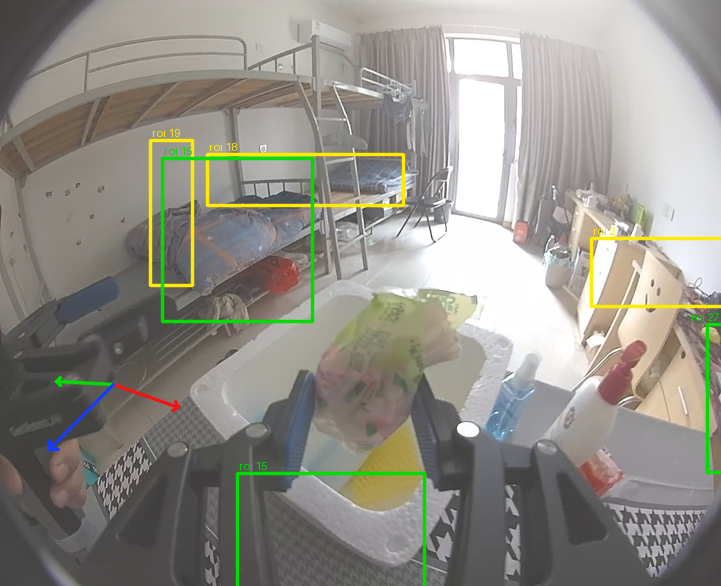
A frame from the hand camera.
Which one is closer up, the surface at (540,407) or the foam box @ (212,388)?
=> the foam box @ (212,388)
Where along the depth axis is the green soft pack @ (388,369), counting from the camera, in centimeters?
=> approximately 10.6 cm
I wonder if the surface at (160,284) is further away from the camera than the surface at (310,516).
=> yes
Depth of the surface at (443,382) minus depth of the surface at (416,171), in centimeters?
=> approximately -294.8 cm
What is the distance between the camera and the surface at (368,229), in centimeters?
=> approximately 282.5 cm
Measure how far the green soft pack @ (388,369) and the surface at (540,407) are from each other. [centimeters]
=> approximately 33.5 cm
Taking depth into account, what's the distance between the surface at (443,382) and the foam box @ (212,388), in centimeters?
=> approximately 18.3 cm
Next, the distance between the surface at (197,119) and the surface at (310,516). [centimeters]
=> approximately 257.6 cm
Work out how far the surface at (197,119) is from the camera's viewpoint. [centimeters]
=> approximately 157.4 cm
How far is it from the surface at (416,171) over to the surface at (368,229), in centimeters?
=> approximately 114.6 cm
